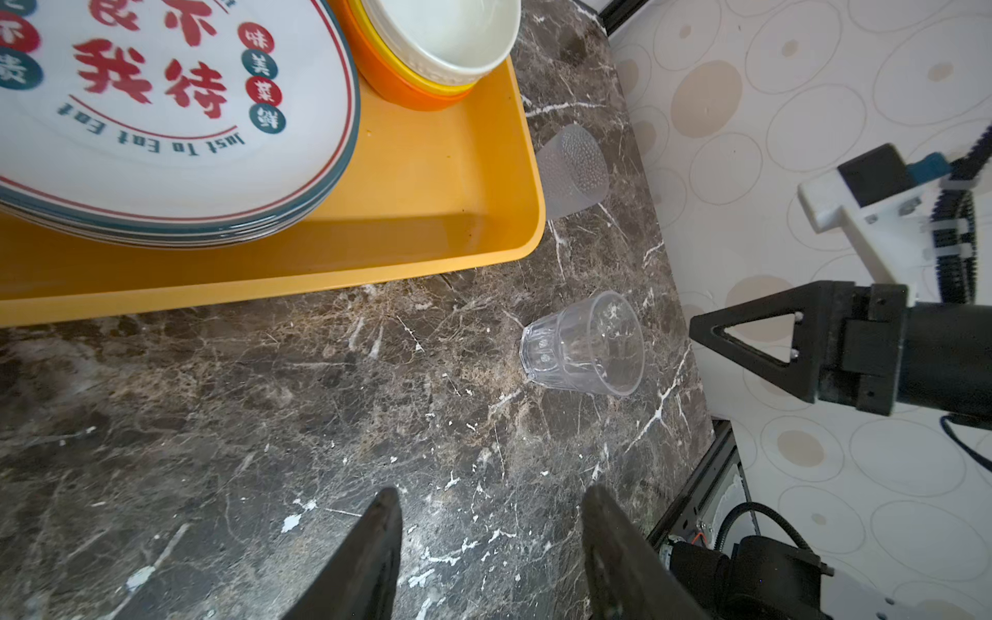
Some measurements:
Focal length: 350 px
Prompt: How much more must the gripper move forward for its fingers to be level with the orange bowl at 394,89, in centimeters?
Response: 22.7 cm

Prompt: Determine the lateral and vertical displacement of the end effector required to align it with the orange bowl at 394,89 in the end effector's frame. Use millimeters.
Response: 66 mm left; 109 mm up

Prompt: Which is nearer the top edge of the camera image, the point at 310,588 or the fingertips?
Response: the fingertips

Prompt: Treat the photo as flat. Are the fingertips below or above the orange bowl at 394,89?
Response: below

